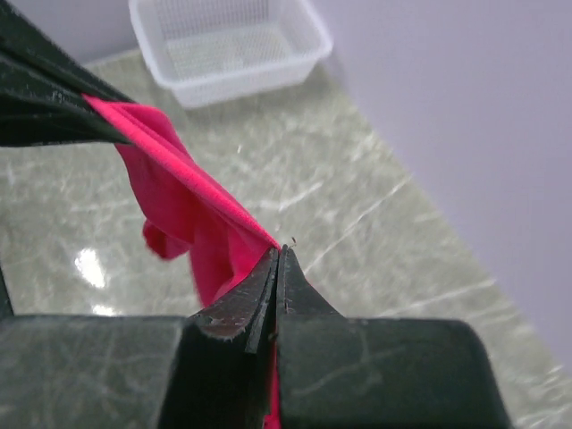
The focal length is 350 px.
Taking depth into account, what's the distance between the surface at (454, 146) and the surface at (379, 78)? A rough figure will do. Tell me briefly.

Estimated: 199 millimetres.

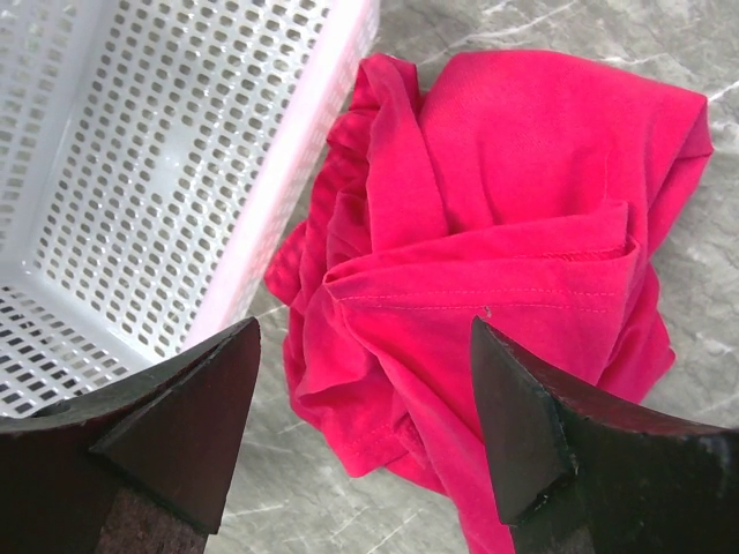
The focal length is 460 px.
Taking depth into account, what's the distance between the surface at (538, 381) and the surface at (565, 211)? A rough figure will do. Tell me briefly.

Estimated: 117 millimetres.

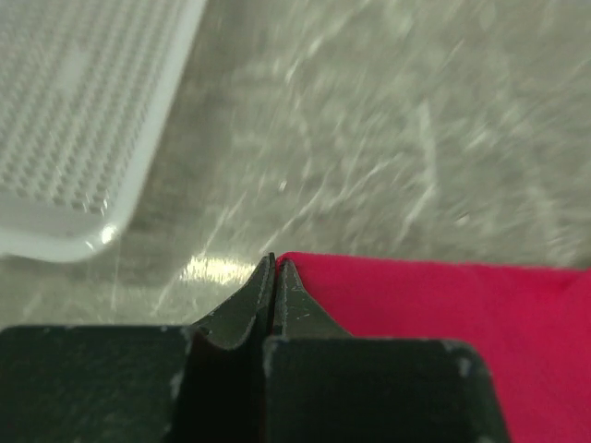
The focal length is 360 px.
Taking depth into account, what's the distance between the surface at (138, 305) and the surface at (421, 247)? A rough figure will do. Tell me briefly.

Estimated: 257 millimetres.

